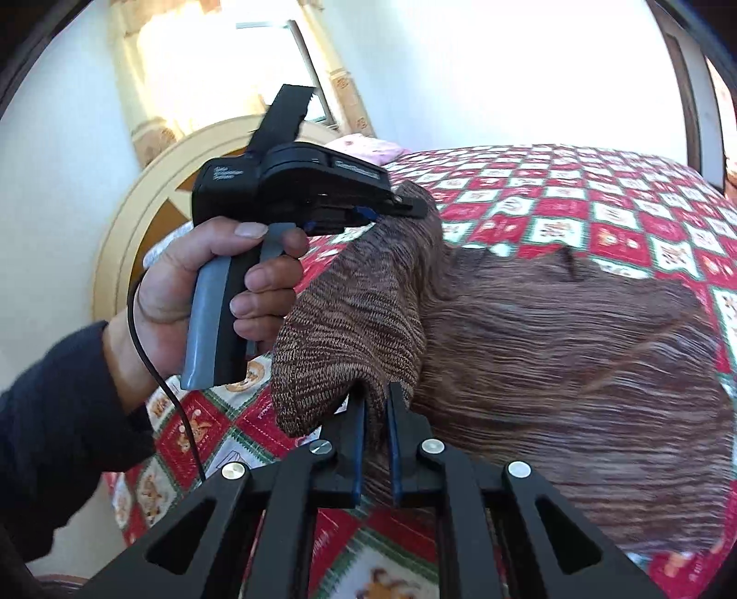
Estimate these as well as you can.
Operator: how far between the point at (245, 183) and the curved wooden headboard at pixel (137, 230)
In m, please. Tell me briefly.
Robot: Best guess: 1.127 m.
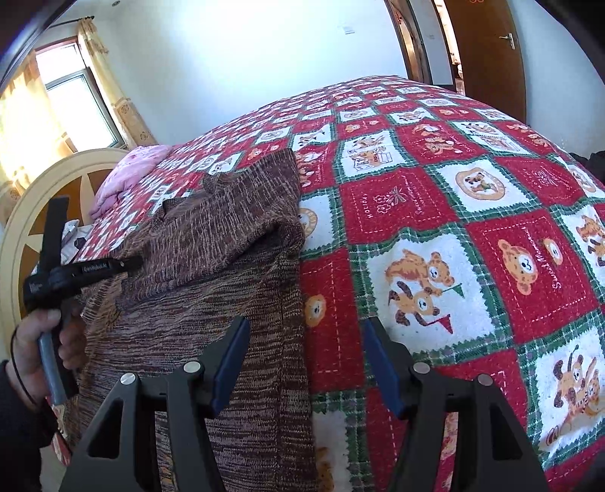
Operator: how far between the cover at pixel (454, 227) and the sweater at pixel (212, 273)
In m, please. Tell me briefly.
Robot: Best guess: 0.205 m.
